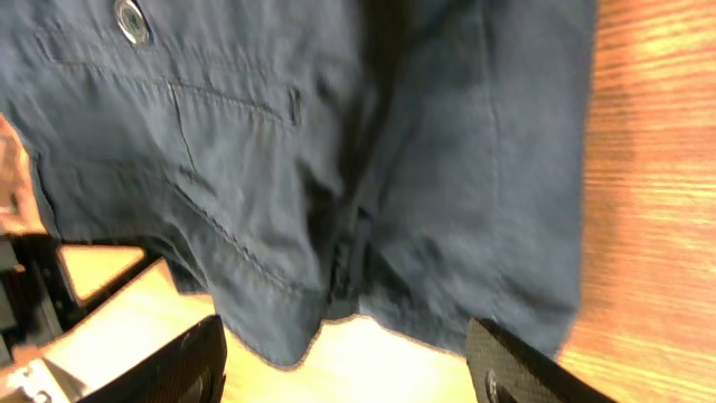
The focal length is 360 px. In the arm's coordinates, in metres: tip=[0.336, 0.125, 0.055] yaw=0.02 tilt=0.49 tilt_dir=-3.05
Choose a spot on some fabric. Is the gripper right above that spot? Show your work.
Fabric: pixel (396, 171)
Spot straight below the gripper: (428, 227)
Gap right in the picture ≈ -0.015 m
Gap up in the picture ≈ 0.020 m
Picture right, in the arm's axes = (cos(yaw), sin(yaw)) = (cos(0.02), sin(0.02)) = (1.000, 0.020)
Picture up, in the arm's axes = (-sin(yaw), cos(yaw)) = (-0.020, 1.000)
Move = gap right × picture right + gap up × picture up = -0.015 × (1.000, 0.020) + 0.020 × (-0.020, 1.000) = (-0.015, 0.020) m
Target = tip + move = (0.336, 0.125) + (-0.015, 0.020) = (0.321, 0.145) m
Length of the move = √((-0.015)² + 0.020²) = 0.025 m
Lined up (within 0.02 m)? 0.025 ≥ 0.02, so no
